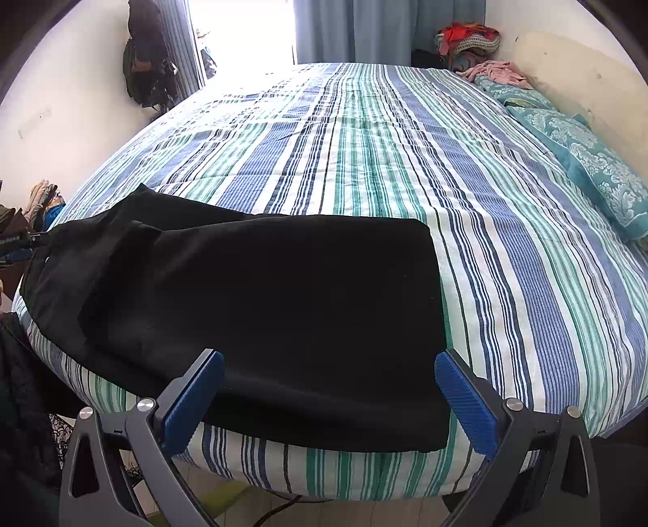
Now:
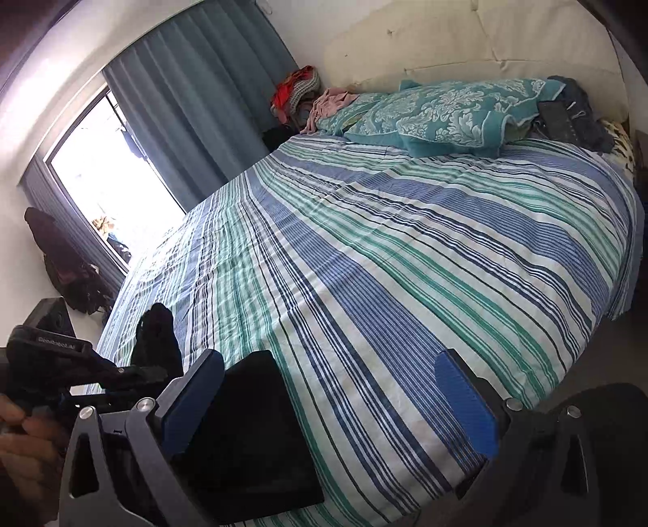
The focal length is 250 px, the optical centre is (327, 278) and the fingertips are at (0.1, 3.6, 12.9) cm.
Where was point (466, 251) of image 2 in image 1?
[596, 289]
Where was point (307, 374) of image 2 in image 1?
[462, 286]
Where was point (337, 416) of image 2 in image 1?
[484, 351]
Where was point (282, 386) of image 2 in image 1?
[437, 277]
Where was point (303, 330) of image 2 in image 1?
[461, 237]
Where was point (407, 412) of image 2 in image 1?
[537, 384]
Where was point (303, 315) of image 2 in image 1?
[462, 222]
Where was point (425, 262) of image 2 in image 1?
[571, 268]
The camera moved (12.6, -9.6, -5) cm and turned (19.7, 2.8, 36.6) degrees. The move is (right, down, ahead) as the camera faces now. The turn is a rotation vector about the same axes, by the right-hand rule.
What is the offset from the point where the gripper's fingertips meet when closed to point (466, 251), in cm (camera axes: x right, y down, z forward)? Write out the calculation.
Match in image 1: (596, 289)
Lens distortion: too large to triangulate
Depth ≈ 25.6 cm
Right of the camera ≈ 16.1 cm
Down from the camera ≈ -3.2 cm
From the fingertips = (right, down, depth) − fingertips = (16.1, -3.2, 25.6) − (0.1, 3.6, 12.9) = (16.0, -6.8, 12.7) cm
Between the fingers? no
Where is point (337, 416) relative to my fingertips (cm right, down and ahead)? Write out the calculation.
Match in image 1: (484, 351)
Lens distortion: too large to triangulate
Depth ≈ 19.6 cm
Right of the camera ≈ 0.8 cm
Down from the camera ≈ 12.2 cm
From the fingertips = (right, down, depth) − fingertips = (0.8, 12.2, 19.6) − (0.1, 3.6, 12.9) = (0.7, 8.6, 6.7) cm
Between the fingers? no
